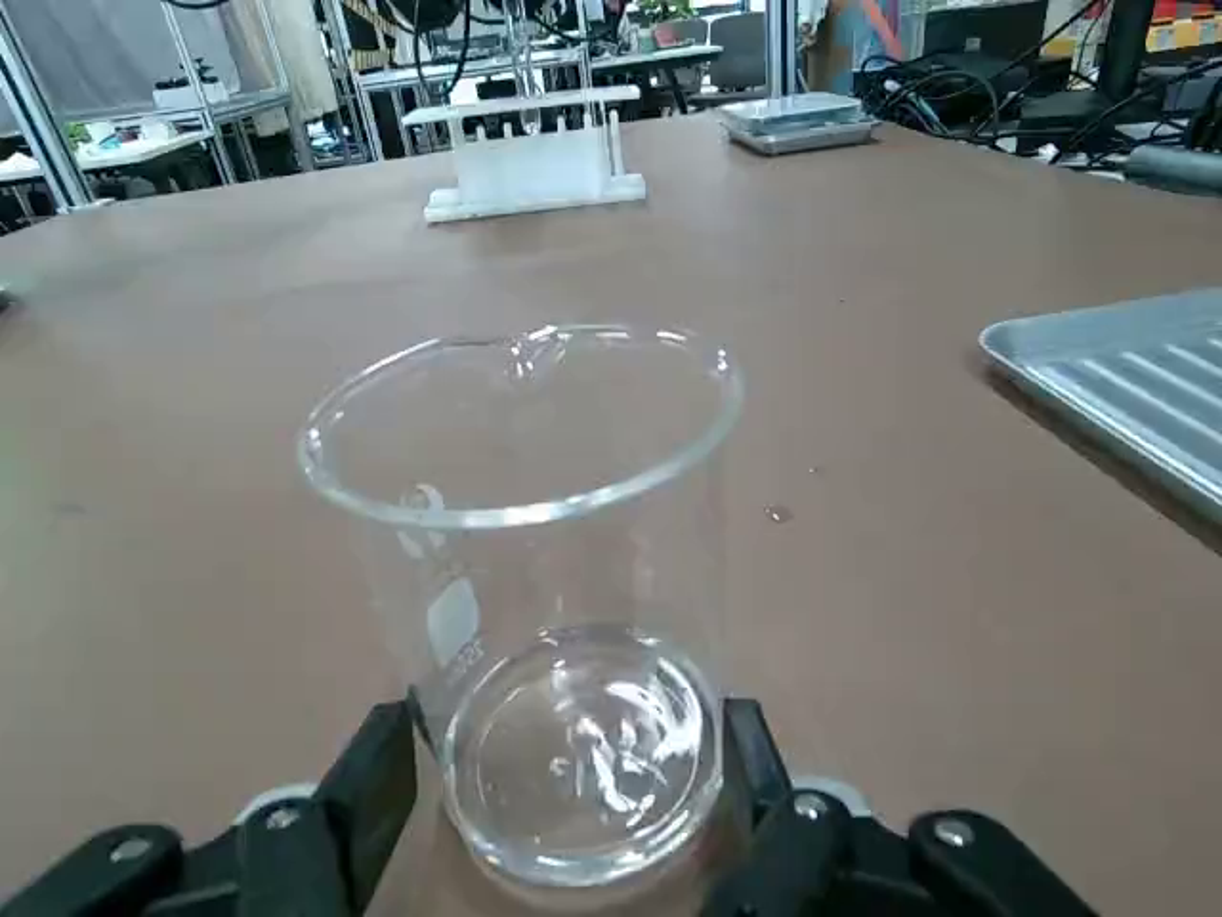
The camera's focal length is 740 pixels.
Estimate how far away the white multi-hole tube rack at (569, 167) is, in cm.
66.2
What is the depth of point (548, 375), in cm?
17.7
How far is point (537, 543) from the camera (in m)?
0.180
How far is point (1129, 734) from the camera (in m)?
0.169
